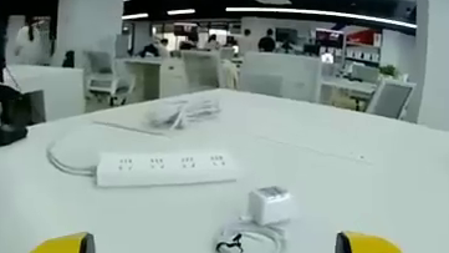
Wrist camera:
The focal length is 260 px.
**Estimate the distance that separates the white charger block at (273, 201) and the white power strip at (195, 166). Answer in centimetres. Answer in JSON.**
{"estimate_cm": 14.1}

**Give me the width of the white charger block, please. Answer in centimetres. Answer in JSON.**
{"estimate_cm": 5.3}

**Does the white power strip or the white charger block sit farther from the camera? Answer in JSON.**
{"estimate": "white power strip"}

